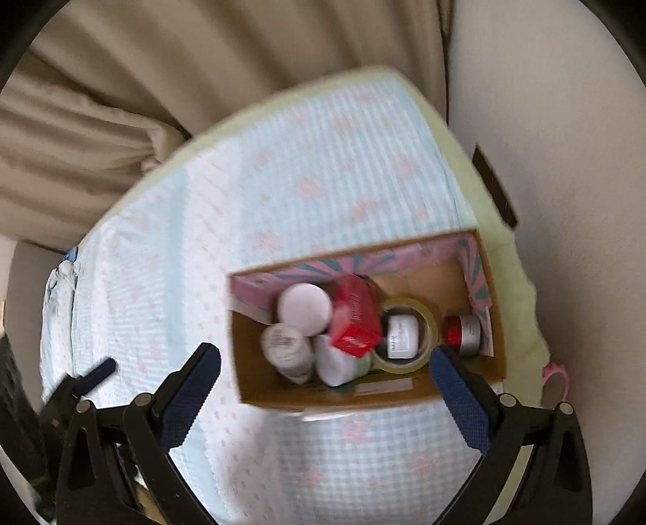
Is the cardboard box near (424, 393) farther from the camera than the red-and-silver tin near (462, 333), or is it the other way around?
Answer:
The red-and-silver tin
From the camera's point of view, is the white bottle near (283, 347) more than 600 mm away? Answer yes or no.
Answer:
No
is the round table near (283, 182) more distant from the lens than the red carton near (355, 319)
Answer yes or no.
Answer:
Yes
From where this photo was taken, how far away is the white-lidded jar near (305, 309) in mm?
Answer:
Approximately 316 mm
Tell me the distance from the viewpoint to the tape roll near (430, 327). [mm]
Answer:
Approximately 277 mm
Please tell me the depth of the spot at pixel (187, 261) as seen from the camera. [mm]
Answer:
Approximately 490 mm
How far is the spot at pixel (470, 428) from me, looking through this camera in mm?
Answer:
Approximately 63 mm
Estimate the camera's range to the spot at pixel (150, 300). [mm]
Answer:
Approximately 509 mm
